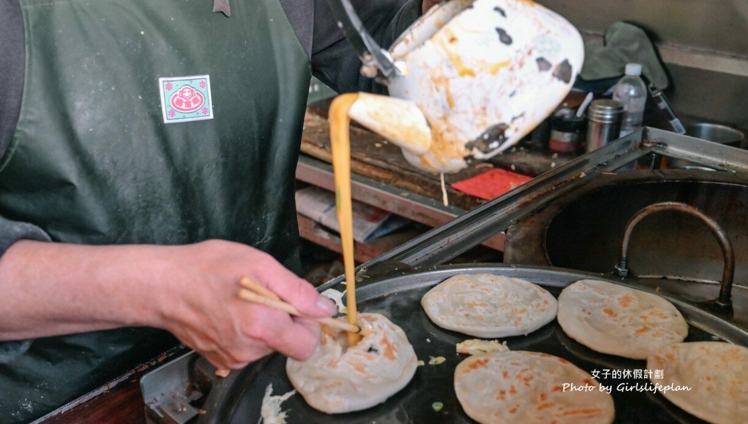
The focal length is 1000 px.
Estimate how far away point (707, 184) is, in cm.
139.4
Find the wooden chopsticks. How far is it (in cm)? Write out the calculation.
Location: (278, 304)
Edge pixels: (240, 284), (357, 332)
Apparent size = sqrt((357 - 240)^2 + (332 - 284)^2) = 126 px
Actual size: about 12.0 cm
Distance from the camera = focal length * actual size / apparent size = 1000 * 12.0 / 126 = 95.2 cm
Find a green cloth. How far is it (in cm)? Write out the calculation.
Location: (622, 54)
Edge pixels: (584, 51), (659, 59)
Apparent size = sqrt((659 - 584)^2 + (59 - 51)^2) = 75 px
Actual size: about 14.9 cm
Distance from the camera = focal length * actual size / apparent size = 1000 * 14.9 / 75 = 198.7 cm
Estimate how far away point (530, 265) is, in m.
1.229
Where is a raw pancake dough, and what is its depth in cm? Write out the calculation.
Location: (488, 305)
Edge pixels: (421, 302), (556, 308)
Apparent size = sqrt((556 - 421)^2 + (308 - 302)^2) = 135 px
Actual size: about 15.8 cm
Distance from the camera = focal length * actual size / apparent size = 1000 * 15.8 / 135 = 117.0 cm
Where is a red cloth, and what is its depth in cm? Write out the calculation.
Location: (492, 183)
Edge pixels: (455, 189), (532, 177)
Apparent size = sqrt((532 - 455)^2 + (189 - 177)^2) = 78 px
Actual size: about 13.2 cm
Distance from the camera = focal length * actual size / apparent size = 1000 * 13.2 / 78 = 169.2 cm
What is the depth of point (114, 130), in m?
1.137
